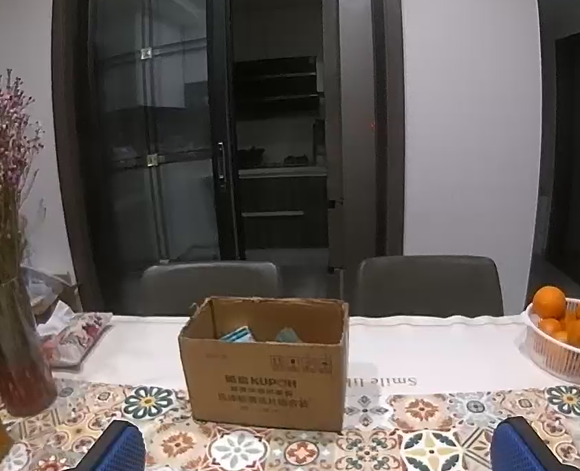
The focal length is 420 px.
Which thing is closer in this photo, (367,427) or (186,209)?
(367,427)

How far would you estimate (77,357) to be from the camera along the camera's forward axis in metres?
0.765

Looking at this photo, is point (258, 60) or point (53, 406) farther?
point (258, 60)

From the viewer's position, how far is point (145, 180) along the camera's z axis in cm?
191.5

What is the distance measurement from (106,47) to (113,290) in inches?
48.80

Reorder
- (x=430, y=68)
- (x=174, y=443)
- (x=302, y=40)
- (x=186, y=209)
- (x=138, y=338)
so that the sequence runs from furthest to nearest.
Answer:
(x=302, y=40)
(x=186, y=209)
(x=430, y=68)
(x=138, y=338)
(x=174, y=443)

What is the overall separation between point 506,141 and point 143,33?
1.651 m

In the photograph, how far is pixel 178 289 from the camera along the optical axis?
1020 mm

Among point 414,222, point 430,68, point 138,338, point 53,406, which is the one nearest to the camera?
point 53,406

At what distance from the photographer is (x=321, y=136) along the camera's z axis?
3.920 metres

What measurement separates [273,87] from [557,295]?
11.261 feet

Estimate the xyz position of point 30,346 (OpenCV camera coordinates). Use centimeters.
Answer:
(-46.1, 17.6, 62.7)

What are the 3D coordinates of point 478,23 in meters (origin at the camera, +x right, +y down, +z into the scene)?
(0.734, -0.891, 1.447)

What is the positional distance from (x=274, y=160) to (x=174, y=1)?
235.5 cm

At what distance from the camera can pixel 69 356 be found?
76.0cm

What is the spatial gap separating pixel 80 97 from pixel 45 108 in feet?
0.589

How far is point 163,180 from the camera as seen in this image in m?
1.904

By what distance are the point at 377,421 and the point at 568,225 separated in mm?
3398

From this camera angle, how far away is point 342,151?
74.92 inches

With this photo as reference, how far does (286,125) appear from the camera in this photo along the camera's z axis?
12.980 feet

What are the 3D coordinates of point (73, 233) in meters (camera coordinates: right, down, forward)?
(-1.068, -0.044, 1.910)

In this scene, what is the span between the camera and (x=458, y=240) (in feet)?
5.526
